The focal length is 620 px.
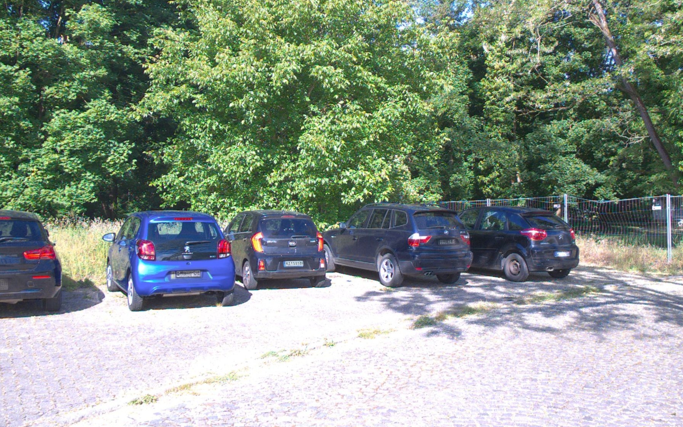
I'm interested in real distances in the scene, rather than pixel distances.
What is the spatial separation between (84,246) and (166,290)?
5707mm

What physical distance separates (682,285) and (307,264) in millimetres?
8121

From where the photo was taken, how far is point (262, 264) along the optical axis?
36.8ft

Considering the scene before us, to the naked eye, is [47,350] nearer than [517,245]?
Yes

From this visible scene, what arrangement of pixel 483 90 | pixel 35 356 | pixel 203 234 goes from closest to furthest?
pixel 35 356, pixel 203 234, pixel 483 90

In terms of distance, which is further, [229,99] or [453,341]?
[229,99]

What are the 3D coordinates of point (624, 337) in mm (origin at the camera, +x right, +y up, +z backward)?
(3578, -1495, -7824)

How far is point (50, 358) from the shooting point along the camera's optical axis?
651 centimetres

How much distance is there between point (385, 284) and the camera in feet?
43.0

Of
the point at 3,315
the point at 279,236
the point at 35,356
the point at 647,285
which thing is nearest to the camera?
the point at 35,356

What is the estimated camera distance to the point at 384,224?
13336 mm

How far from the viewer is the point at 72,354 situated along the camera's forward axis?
663cm

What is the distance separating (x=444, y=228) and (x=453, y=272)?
104 cm

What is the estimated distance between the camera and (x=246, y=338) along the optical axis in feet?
25.0

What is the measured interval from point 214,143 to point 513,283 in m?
12.1

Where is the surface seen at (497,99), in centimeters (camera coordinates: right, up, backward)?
(963, 668, -3806)

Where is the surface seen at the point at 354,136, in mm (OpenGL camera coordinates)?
(442, 2418, -20295)

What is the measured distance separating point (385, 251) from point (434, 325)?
14.8ft

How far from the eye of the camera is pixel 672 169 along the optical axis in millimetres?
21077

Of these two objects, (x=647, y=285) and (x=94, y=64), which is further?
(x=94, y=64)

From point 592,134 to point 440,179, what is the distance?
9.18 meters

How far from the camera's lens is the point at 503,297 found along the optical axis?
11.7 m

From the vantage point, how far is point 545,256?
1381cm
